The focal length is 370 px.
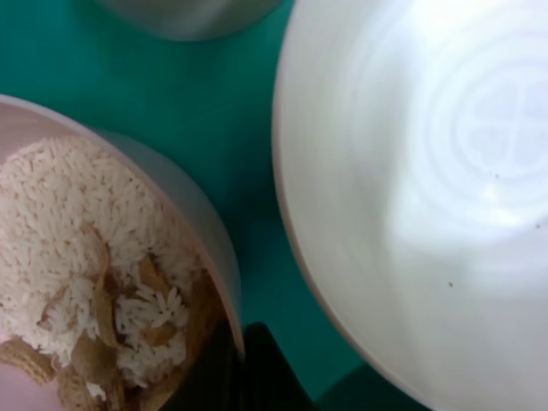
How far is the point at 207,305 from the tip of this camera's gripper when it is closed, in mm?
13

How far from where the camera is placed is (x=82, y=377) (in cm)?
11.2

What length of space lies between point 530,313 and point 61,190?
0.449ft

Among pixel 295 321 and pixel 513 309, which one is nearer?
pixel 513 309

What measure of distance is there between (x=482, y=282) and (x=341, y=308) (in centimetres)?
4.1

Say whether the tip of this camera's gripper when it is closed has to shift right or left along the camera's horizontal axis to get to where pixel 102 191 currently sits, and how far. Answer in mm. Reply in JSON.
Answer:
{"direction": "left", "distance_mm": 42}

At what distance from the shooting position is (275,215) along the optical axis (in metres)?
0.118

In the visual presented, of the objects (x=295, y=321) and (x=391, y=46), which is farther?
(x=295, y=321)

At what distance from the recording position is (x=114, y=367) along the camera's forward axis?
10.8 cm

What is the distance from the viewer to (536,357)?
0.320ft

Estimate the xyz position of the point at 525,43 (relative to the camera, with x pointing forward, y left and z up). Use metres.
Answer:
(0.096, -0.062, 0.040)

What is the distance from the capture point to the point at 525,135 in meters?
0.102

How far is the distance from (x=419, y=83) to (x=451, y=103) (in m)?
0.010

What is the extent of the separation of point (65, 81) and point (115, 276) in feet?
0.214

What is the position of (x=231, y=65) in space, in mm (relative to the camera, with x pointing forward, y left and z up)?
(109, 13, 41)

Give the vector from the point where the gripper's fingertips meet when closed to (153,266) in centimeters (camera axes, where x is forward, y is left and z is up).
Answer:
(1.1, 2.6, 1.6)

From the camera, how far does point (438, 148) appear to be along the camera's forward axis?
0.335 feet

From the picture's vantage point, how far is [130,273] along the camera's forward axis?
0.350 feet

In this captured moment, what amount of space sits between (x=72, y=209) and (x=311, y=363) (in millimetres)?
94

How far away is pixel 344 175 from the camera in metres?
0.103

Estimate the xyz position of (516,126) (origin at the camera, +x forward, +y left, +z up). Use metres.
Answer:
(0.102, -0.063, 0.021)

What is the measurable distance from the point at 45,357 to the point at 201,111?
10.0 centimetres

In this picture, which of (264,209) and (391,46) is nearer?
(391,46)

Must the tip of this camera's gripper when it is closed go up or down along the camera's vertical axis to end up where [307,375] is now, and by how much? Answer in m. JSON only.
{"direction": "down", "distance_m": 0.026}

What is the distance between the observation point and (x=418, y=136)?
10.2 centimetres
